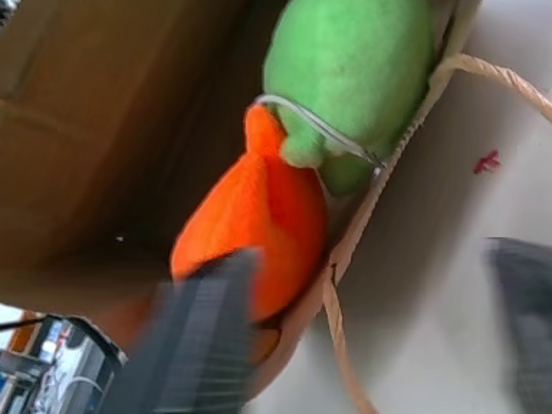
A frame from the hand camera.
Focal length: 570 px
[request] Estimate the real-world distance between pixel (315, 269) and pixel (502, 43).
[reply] approx. 0.125 m
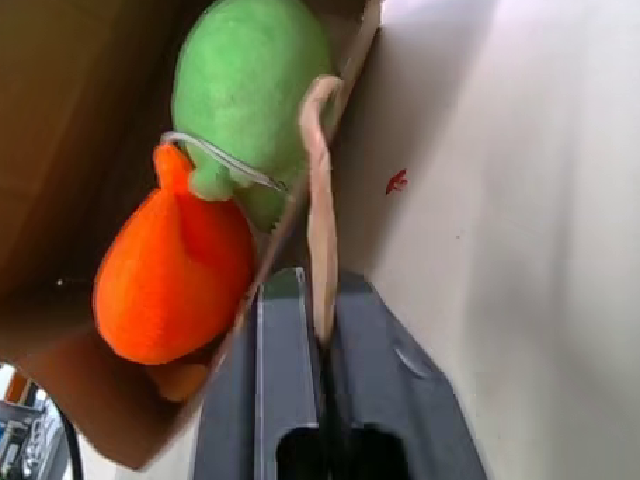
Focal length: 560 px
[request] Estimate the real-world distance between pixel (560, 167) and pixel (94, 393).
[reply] approx. 0.160 m
